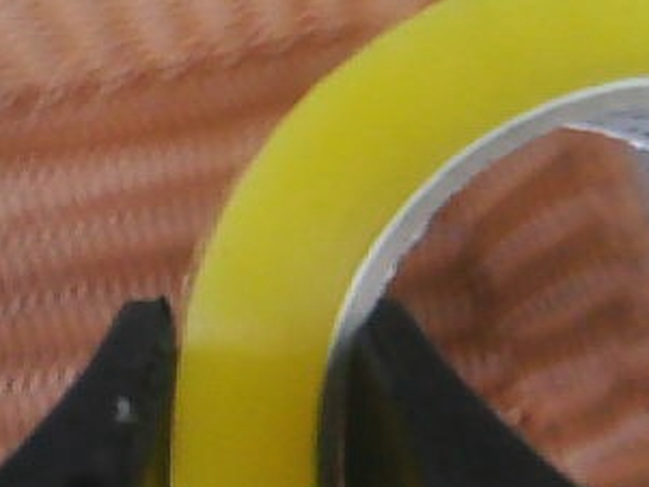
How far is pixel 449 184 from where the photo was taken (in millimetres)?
105

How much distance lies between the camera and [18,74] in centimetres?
33.0

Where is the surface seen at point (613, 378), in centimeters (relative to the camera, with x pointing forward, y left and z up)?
(30.4, -7.9, -3.6)

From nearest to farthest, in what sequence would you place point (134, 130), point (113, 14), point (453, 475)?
1. point (453, 475)
2. point (113, 14)
3. point (134, 130)

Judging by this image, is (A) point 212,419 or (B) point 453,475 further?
(A) point 212,419

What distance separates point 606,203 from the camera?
0.979 ft

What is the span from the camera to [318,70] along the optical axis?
350mm

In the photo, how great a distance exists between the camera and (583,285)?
30.9cm

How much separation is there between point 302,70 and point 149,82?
2.01 inches

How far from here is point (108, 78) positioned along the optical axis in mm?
341

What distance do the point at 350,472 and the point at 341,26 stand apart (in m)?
0.256

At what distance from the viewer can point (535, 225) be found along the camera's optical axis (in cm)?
32.3

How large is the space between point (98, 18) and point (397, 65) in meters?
0.230

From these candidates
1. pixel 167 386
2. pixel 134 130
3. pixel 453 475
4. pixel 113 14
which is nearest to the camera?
pixel 453 475

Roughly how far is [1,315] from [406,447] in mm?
262

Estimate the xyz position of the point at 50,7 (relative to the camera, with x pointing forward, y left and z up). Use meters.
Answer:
(0.307, 0.082, 0.070)

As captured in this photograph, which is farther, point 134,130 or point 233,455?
point 134,130

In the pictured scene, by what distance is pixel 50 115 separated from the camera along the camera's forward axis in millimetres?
339

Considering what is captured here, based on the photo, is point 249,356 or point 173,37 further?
point 173,37

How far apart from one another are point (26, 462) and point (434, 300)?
261 millimetres

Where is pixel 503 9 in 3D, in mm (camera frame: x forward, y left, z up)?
(105, -18, 23)

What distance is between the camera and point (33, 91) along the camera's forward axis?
0.338m

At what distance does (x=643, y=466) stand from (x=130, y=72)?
19.2 cm
